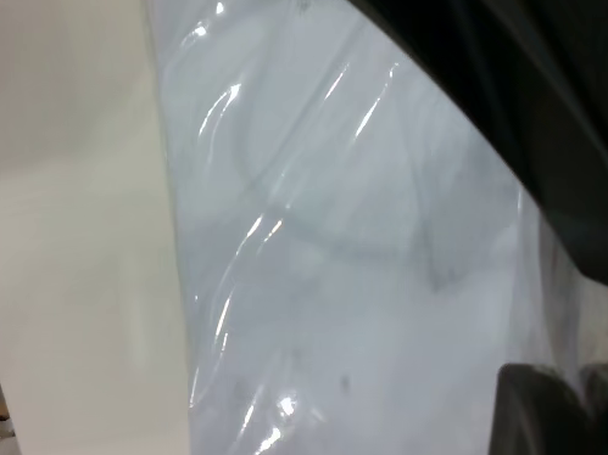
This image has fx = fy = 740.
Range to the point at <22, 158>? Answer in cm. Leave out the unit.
38
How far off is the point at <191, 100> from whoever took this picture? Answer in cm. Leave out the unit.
35
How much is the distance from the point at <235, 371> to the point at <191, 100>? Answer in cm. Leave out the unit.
13
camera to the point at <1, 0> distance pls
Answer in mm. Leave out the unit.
416
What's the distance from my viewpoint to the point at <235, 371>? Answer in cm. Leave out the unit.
30
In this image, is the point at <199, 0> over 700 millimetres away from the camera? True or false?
False
